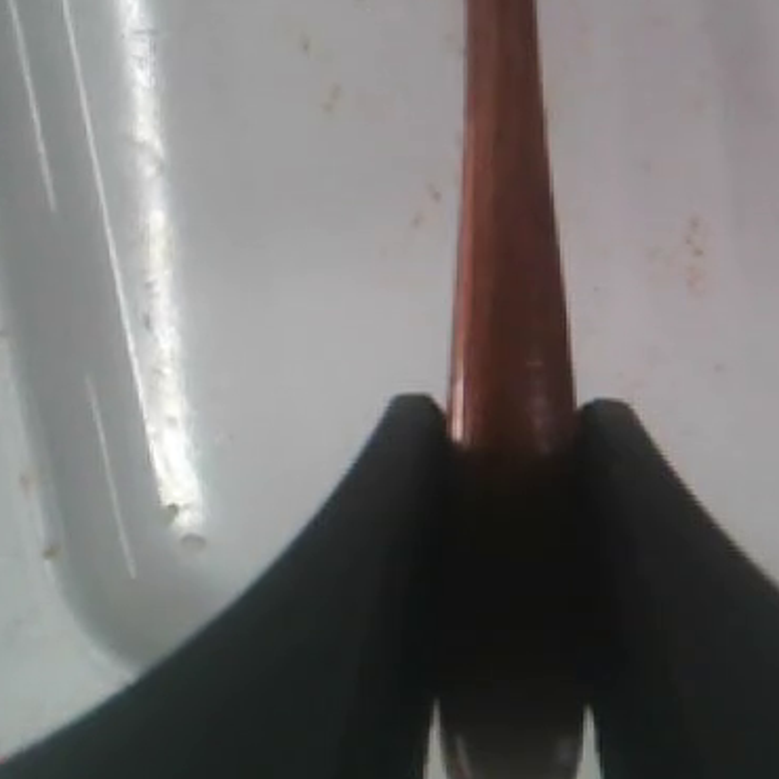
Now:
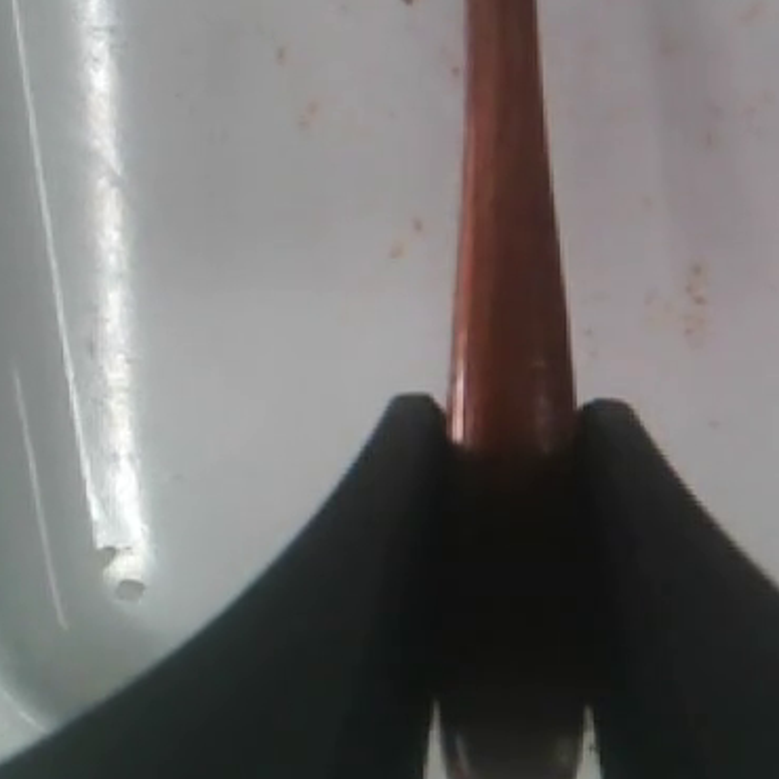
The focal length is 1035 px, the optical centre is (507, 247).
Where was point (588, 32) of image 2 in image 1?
[583, 10]
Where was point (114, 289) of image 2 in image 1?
[166, 267]
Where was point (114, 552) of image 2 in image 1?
[177, 509]
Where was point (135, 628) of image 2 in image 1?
[197, 578]
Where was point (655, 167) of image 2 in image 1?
[651, 130]
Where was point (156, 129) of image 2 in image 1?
[197, 119]
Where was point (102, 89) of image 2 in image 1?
[146, 85]
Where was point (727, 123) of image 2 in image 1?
[715, 86]
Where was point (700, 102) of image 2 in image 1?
[689, 68]
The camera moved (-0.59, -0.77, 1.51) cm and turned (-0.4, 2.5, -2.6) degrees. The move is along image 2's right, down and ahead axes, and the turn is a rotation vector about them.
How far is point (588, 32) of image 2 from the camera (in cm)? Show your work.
In image 1: (583, 10)
Lens distortion: small
Without the rotation = (583, 10) rotated by (0.4, -2.5, 2.6) degrees = (549, 6)
Disparity in x = 549 − 588 = -39 px
Pixels from centre = 549 − 507 = 42 px
Depth = (focal length × move right − pixels from centre × move ahead) / disparity = (1035 × (-0.59) − 42 × 1.51) / (-39) = (-610.65 − 63.42) / (-39) = -674.07 / (-39) = 17.3 cm
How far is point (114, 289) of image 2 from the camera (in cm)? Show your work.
In image 1: (166, 267)
Lens distortion: small
Without the rotation = (166, 267) rotated by (0.4, -2.5, 2.6) degrees = (115, 243)
Disparity in y = 243 − 289 = -46 px
Pixels from centre = 243 − 247 = -4 px
Depth = (focal length × move down − pixels from centre × move ahead) / disparity = (1035 × (-0.77) − (-4) × 1.51) / (-46) = (-796.95 − (-6.04)) / (-46) = -790.91 / (-46) = 17.2 cm
